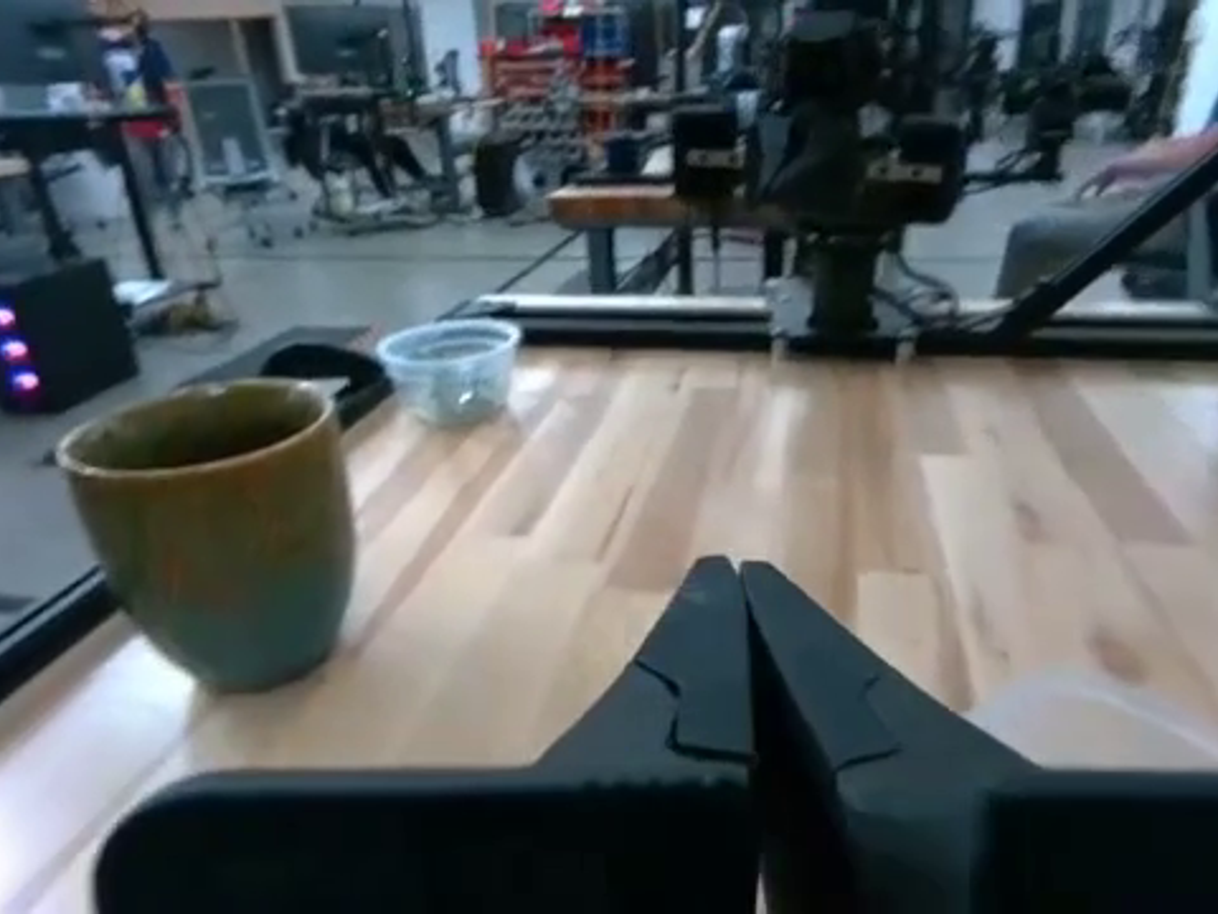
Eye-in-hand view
the green-brown mug seen at (204, 470) max extent = 13.4 cm
